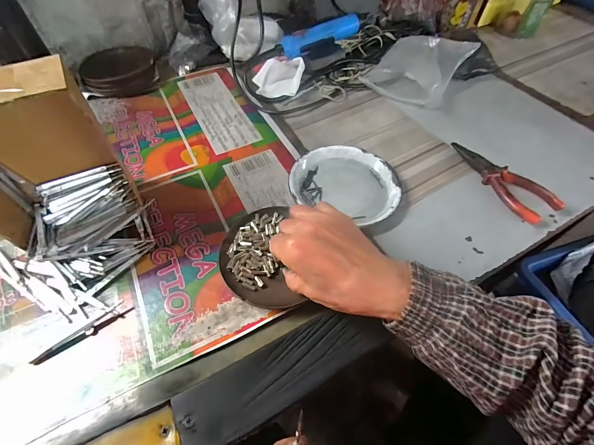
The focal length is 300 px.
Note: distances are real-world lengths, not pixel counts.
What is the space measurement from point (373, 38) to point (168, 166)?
463 millimetres

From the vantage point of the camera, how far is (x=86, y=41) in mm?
514

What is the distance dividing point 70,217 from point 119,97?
0.266 metres

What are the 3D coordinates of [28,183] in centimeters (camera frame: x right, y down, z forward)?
(-28.6, -4.2, 32.5)

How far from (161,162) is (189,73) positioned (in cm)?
21.8

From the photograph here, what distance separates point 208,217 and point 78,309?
0.499 feet

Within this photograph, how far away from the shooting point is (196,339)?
0.276 metres

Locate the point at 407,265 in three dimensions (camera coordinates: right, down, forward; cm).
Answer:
(8.5, 3.3, 23.4)

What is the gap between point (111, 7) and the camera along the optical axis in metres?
0.498

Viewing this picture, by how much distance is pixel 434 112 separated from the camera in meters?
0.493

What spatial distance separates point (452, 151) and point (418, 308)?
0.983 ft

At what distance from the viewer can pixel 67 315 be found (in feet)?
0.939

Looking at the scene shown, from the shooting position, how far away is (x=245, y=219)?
0.338m

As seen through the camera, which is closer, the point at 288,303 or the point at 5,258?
the point at 288,303

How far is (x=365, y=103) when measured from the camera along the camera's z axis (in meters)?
0.495

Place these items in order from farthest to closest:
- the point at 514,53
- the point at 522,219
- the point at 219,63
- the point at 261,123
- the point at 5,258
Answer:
the point at 514,53 > the point at 219,63 > the point at 261,123 > the point at 522,219 > the point at 5,258

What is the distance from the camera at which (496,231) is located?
1.165 feet

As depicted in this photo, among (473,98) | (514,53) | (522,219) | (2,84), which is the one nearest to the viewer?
(2,84)

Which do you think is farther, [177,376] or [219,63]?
[219,63]

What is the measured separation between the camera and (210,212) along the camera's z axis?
36.3 cm

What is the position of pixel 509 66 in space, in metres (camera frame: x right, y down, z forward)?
(0.441, -0.324, 0.633)

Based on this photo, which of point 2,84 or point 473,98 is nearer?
point 2,84

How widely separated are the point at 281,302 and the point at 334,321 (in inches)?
2.02
